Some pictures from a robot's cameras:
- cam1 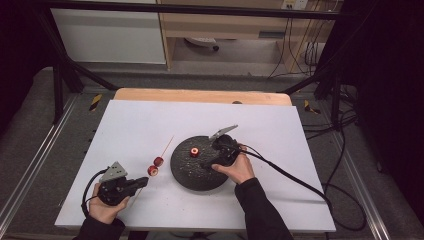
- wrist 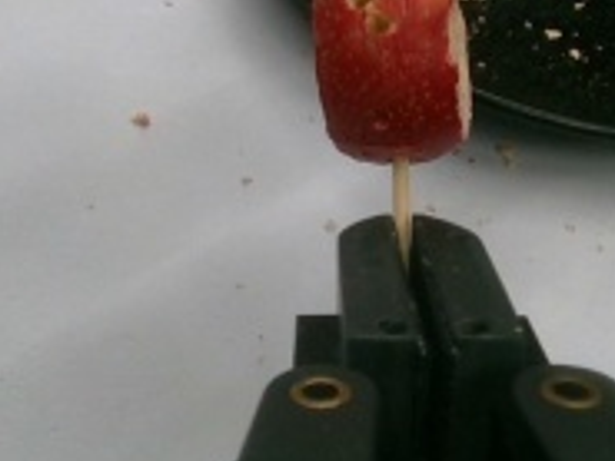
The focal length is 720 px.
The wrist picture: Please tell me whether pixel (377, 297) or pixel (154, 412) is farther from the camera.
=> Pixel (154, 412).
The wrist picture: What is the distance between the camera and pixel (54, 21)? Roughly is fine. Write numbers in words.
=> Eight inches.
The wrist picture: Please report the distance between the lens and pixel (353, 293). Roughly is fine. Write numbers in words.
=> Three inches.
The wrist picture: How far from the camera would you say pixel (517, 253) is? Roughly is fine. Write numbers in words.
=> Seven inches.
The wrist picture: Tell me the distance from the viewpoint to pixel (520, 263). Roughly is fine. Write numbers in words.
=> Seven inches.
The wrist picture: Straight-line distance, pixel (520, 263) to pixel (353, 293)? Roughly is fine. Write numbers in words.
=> Four inches.
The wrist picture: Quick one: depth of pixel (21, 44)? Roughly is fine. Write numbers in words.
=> Eight inches.
